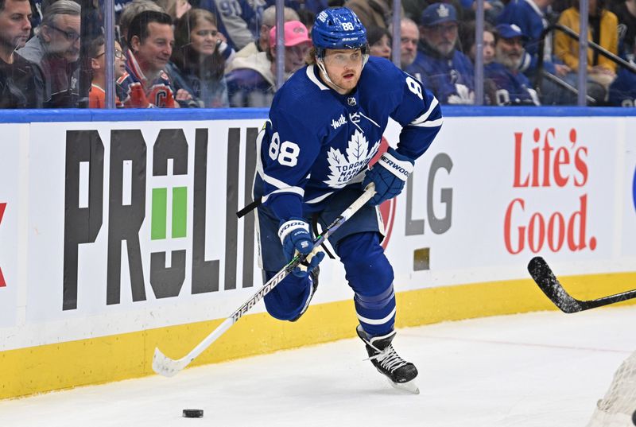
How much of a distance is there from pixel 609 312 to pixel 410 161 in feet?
12.5

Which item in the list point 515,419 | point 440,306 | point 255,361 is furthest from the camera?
point 440,306

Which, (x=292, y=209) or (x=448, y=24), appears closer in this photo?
(x=292, y=209)

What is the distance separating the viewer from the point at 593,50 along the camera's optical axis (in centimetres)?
1264

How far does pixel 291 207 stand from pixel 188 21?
177cm

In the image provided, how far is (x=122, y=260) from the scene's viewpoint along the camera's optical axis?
858 centimetres

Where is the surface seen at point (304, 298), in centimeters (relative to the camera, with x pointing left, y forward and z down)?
(5, 856, 29)

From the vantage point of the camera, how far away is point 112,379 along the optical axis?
8.61m

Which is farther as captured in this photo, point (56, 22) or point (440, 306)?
point (440, 306)

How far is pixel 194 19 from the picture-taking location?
9453 millimetres

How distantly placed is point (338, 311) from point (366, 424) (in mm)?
3071

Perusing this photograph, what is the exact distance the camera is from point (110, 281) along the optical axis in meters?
8.52

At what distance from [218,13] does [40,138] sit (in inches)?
71.6

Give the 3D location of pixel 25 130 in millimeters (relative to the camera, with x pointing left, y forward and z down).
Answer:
(924, 7926, -264)

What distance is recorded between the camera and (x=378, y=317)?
846 centimetres

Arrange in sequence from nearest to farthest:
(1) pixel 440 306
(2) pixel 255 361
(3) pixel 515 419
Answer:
1. (3) pixel 515 419
2. (2) pixel 255 361
3. (1) pixel 440 306

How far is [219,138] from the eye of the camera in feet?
30.9

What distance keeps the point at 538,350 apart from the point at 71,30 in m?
2.59

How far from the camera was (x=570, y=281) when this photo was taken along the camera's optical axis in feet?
40.5

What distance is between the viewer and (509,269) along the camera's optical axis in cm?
1195

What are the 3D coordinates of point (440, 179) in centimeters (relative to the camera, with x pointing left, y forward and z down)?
(-55, 1131, -15)

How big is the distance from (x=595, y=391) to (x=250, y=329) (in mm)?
1750

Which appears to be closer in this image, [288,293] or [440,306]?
[288,293]
